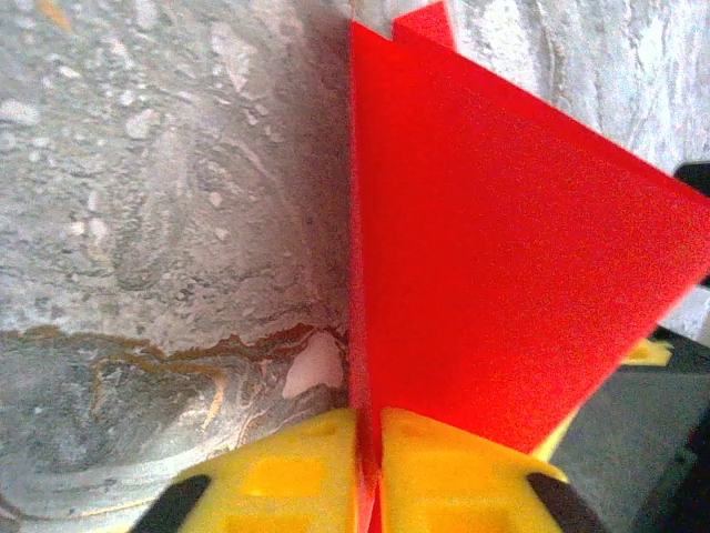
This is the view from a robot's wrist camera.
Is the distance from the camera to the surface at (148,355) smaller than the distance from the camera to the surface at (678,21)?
Yep.

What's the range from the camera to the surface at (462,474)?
6.8 cm.

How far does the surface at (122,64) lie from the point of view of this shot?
6.6 cm.

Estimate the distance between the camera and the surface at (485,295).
10.7 cm.

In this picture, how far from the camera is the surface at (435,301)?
10.7 cm.

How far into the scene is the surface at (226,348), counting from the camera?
9.4 cm.

